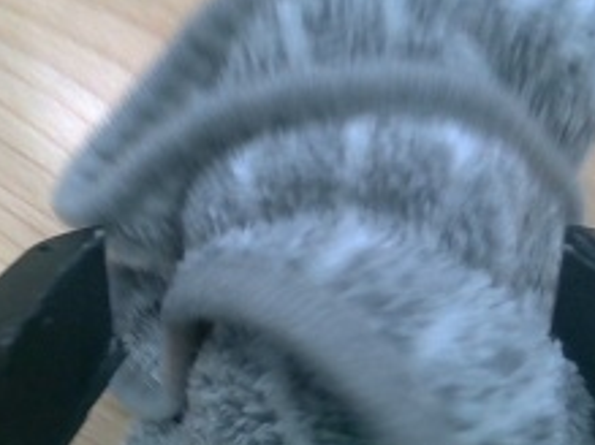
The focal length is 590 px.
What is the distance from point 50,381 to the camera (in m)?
0.072

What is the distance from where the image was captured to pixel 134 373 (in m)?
0.112

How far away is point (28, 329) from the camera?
0.220 feet

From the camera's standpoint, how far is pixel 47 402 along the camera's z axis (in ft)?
0.236

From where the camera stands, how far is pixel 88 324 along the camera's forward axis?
3.34 inches

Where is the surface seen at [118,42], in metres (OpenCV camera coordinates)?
(-0.052, -0.053, 0.170)

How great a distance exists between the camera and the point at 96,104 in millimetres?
163

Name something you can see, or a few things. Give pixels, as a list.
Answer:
- grey sock (373,253)

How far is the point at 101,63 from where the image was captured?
6.60 inches

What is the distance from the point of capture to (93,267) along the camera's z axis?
0.288ft
